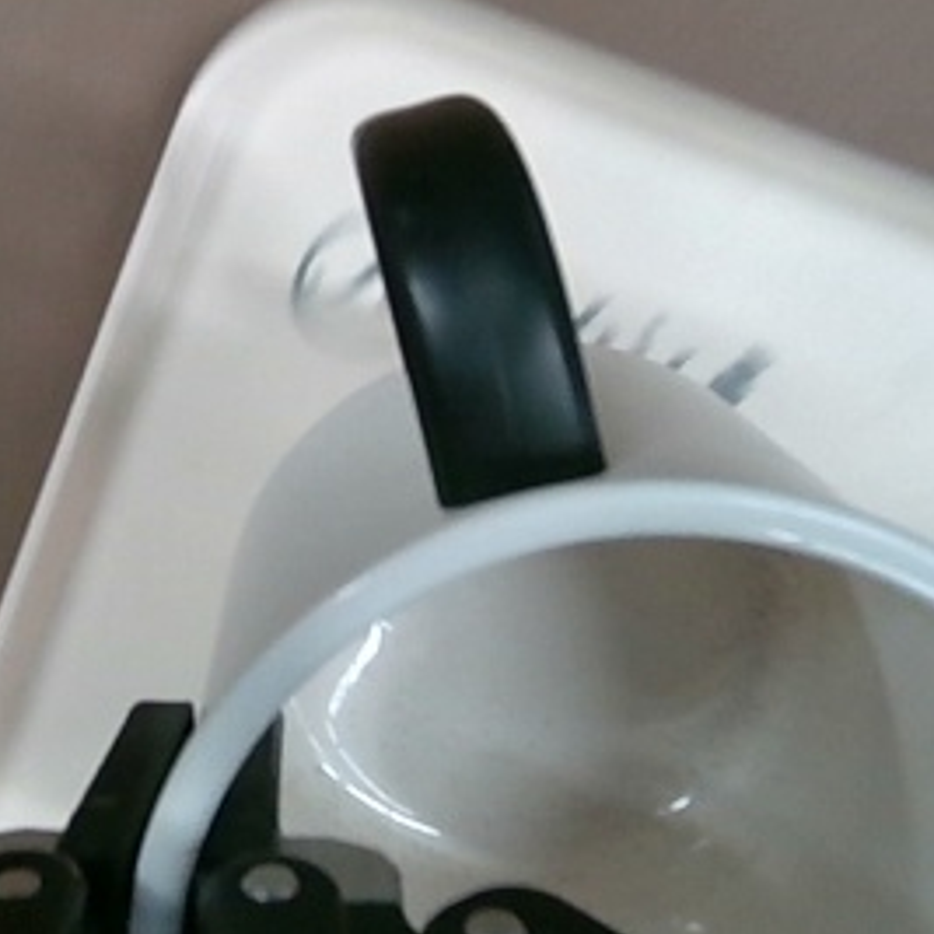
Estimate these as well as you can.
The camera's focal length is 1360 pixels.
How far is the black loop handle from me, looking through this camera?
=> 0.11 m
I'm curious how long the black loop handle is.
=> 0.03 m
